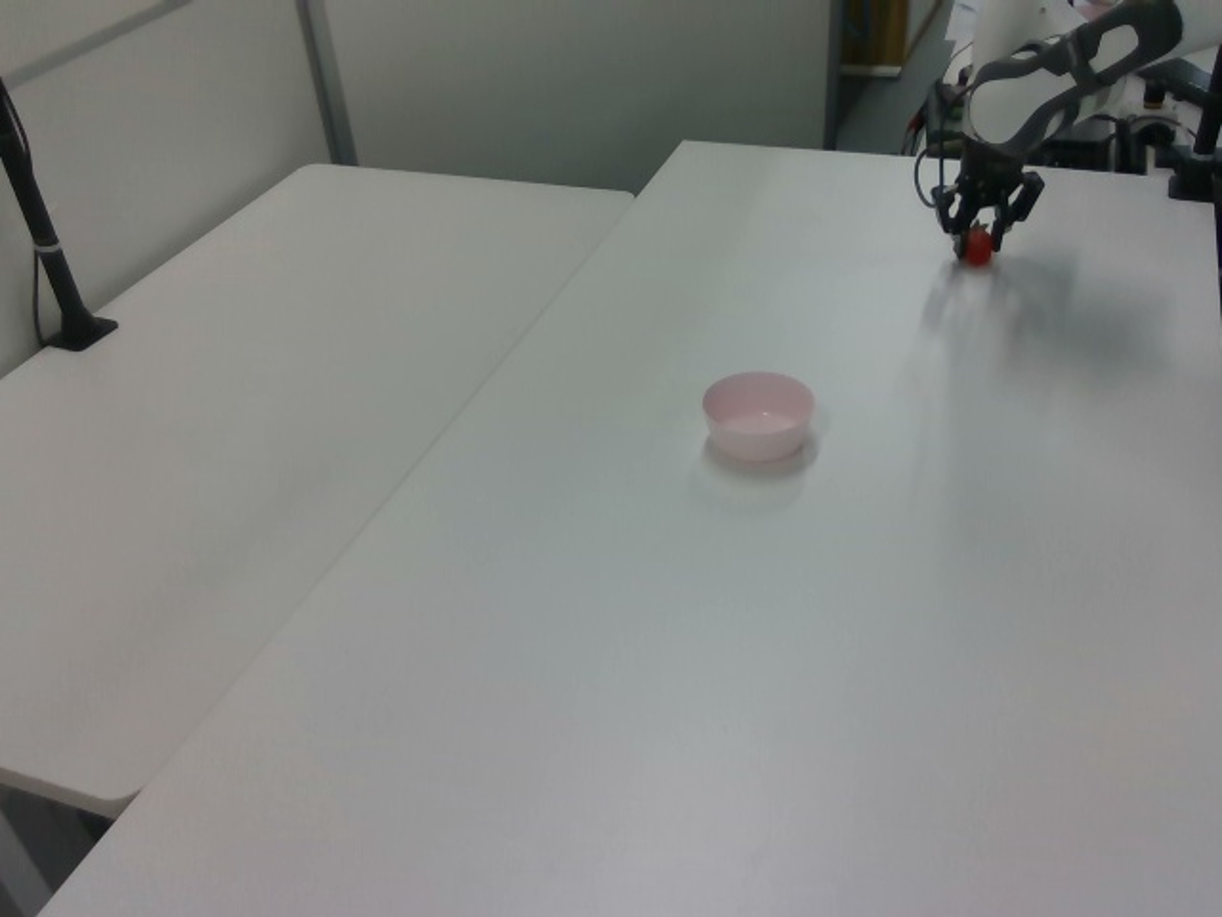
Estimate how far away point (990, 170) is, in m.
1.403
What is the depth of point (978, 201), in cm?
145.0
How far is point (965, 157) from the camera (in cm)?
142.1
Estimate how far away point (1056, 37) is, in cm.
124.9
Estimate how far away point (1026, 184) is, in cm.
146.0
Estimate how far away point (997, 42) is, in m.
1.286
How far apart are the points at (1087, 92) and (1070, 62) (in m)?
0.034
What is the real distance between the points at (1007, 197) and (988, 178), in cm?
5.9
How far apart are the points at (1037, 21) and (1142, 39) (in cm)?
20.1
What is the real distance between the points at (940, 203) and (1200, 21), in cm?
42.8
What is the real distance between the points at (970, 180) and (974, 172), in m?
0.022
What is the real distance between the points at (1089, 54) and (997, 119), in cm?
12.0
